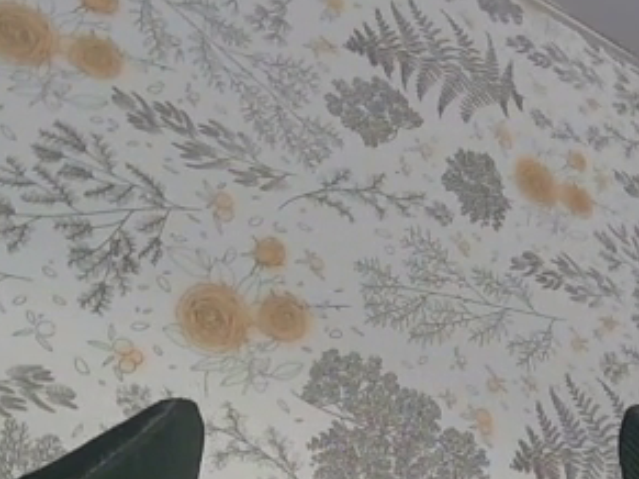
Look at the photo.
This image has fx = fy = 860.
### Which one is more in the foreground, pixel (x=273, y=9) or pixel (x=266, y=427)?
Pixel (x=266, y=427).

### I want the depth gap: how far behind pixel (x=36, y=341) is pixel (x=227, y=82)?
12.1 cm.

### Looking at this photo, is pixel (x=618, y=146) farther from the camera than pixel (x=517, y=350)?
Yes.

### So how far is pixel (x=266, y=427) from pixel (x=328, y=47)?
26.7 cm.

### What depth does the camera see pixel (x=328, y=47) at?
58.8 cm.

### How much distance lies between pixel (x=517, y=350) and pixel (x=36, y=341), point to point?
29.7 cm.

